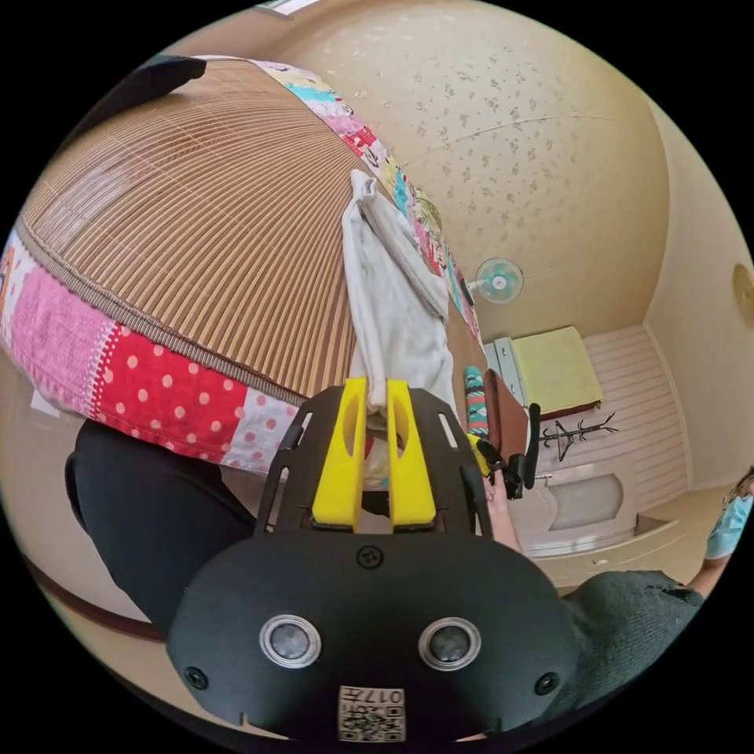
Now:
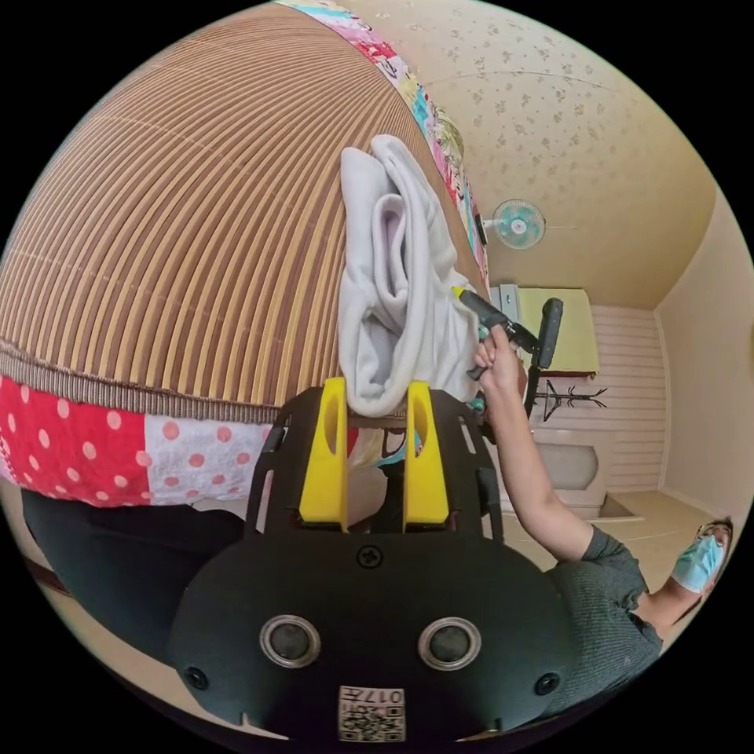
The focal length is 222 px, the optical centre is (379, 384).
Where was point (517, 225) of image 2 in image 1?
[498, 282]
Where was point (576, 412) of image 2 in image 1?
[589, 445]
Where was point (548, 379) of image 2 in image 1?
[556, 420]
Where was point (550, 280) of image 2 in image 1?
[539, 325]
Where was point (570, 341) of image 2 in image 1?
[569, 377]
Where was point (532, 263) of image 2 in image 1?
[519, 313]
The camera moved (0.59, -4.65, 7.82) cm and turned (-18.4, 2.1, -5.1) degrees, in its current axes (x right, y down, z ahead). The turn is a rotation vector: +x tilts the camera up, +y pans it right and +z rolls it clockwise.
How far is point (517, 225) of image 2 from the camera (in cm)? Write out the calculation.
In image 1: (498, 282)
Lens distortion: too large to triangulate
Depth by eye: about 112.4 cm
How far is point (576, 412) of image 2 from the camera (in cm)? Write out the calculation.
In image 1: (589, 445)
Lens distortion: too large to triangulate
Depth by eye: about 203.2 cm
